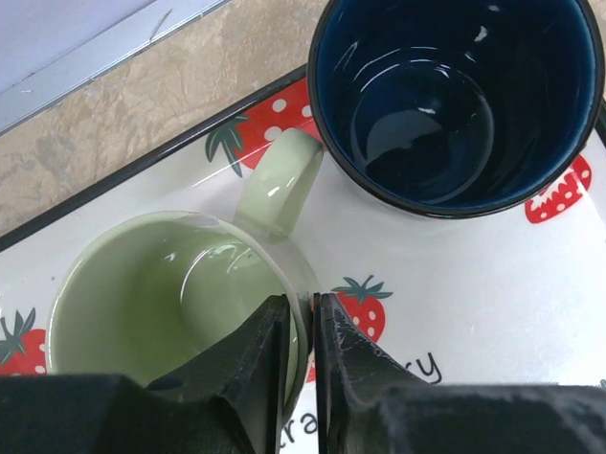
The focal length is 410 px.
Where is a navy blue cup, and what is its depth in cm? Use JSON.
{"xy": [455, 83], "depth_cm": 19.7}
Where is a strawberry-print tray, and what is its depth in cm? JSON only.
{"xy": [550, 291], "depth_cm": 20.3}
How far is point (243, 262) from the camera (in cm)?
17.4
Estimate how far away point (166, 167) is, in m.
0.218
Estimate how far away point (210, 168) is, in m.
0.218
